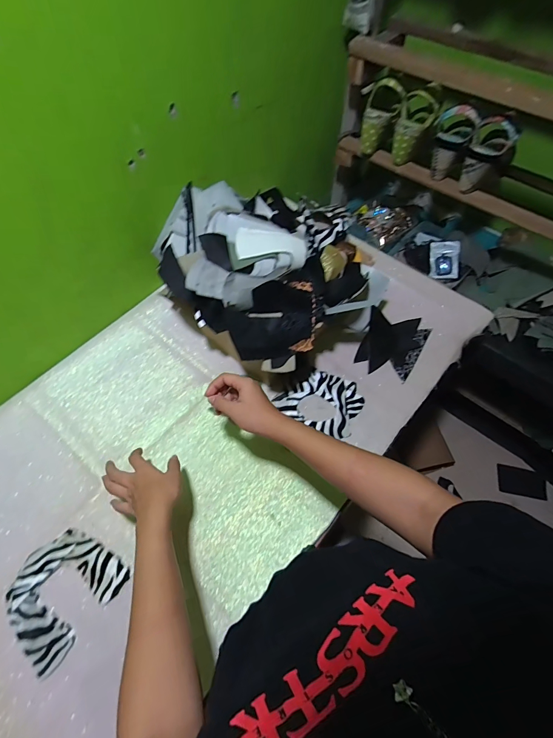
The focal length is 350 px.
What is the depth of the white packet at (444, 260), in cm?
92.7
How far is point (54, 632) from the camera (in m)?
0.509
